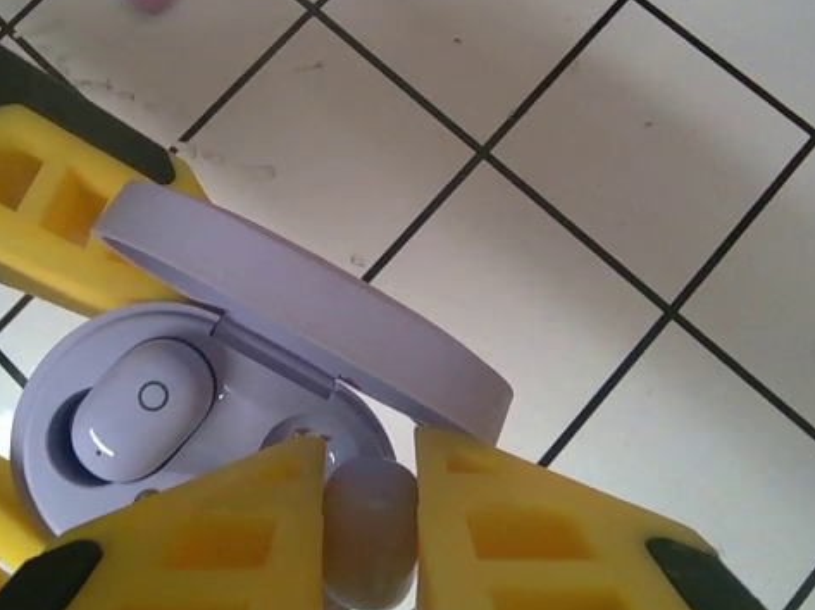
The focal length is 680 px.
A person faces the camera. To push the lid toward the earbud at (138, 414), which way should they slide it, their right or left? Answer: Right
With a dark bar growing down from the image's top, would the earbud at (138, 414) stay uncovered longer than the lid? Answer: Yes
After a vertical flip (top swapped with bottom), which half of the image would the earbud at (138, 414) be in, right or left? Answer: Left
